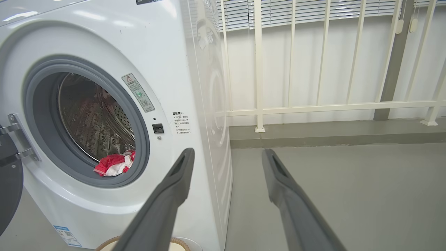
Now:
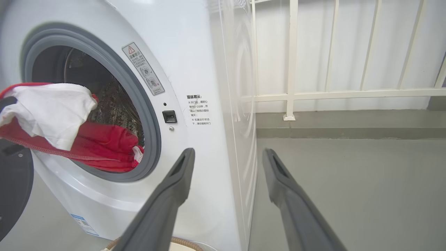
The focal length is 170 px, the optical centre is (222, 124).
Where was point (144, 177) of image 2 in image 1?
[132, 182]
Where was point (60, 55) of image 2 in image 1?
[58, 79]
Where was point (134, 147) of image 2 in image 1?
[125, 156]
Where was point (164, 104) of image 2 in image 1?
[154, 118]
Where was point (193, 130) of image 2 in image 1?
[177, 138]
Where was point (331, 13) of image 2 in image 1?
[290, 42]
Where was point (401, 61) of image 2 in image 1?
[347, 81]
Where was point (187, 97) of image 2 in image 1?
[173, 113]
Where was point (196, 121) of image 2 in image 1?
[179, 131]
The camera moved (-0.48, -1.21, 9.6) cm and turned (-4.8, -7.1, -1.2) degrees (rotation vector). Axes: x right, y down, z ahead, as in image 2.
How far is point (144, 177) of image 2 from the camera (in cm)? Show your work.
Same point in image 1: (132, 182)
Lens distortion: small
With the camera's turn undone = (132, 182) rotated by (4.8, 7.1, 1.2) degrees = (158, 162)
Shift in y = 162 - 177 = -15 px
Pixels from centre = 162 - 124 = 38 px
Depth = (focal length * move down - pixels from centre * move ahead) / shift = (170 * (-1.21) - 38 * 9.6) / (-15) = (-205.7 - 364.8) / (-15) = -570.5 / (-15) = 38.0 cm
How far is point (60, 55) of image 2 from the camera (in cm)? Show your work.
Same point in image 1: (58, 79)
Lens distortion: too large to triangulate
Depth by eye: about 35.0 cm
